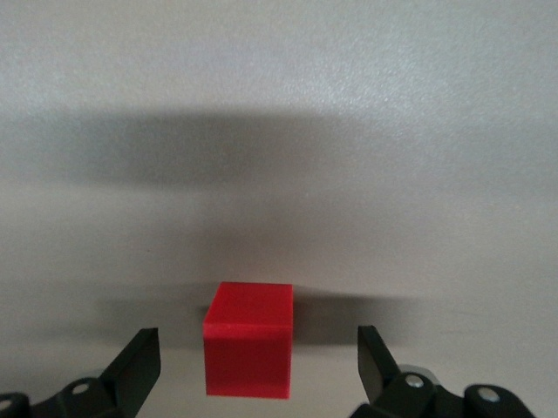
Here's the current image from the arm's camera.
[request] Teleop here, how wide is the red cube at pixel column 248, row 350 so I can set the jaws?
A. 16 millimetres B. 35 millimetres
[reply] B
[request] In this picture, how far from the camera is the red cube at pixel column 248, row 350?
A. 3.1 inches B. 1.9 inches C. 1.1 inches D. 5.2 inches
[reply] D
